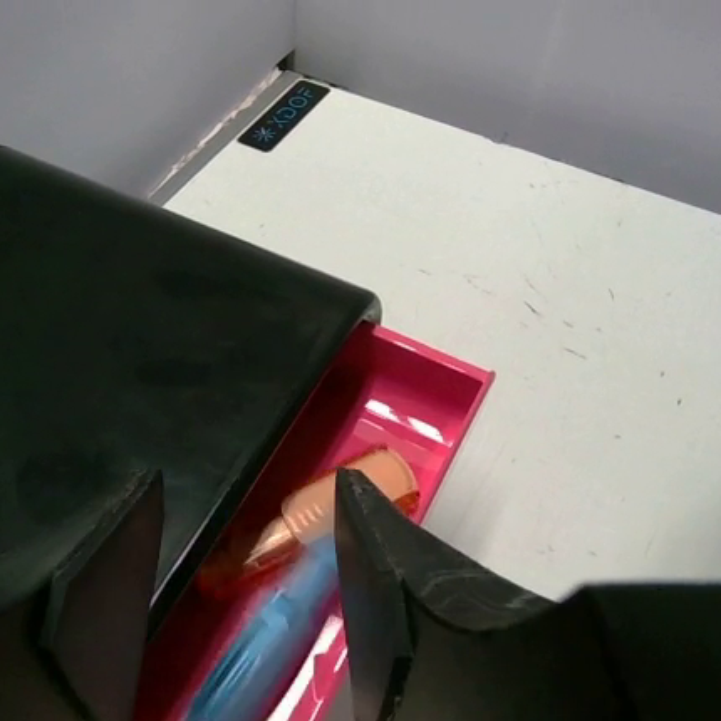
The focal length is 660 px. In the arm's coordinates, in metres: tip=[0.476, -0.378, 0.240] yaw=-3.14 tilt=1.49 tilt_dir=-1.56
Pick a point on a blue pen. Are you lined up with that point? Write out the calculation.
Blue pen: at (232, 705)
Going straight down, the gripper lands at: (259, 599)
Error right in the picture: about -0.007 m
Error up in the picture: about -0.034 m
Picture right, in the arm's axes = (cos(yaw), sin(yaw)) = (cos(-3.14), sin(-3.14)) = (-1.000, -0.002)
Picture up, in the arm's axes = (-sin(yaw), cos(yaw)) = (0.002, -1.000)
Move = error right * picture right + error up * picture up = -0.007 * (-1.000, -0.002) + (-0.034) * (0.002, -1.000) = (0.007, 0.034) m
Target = tip + move = (0.476, -0.378) + (0.007, 0.034) = (0.483, -0.344) m
Length of the move = sqrt(0.007^2 + 0.034^2) = 0.035 m
Lined up (within 0.02 m)? 0.035 >= 0.02, so no
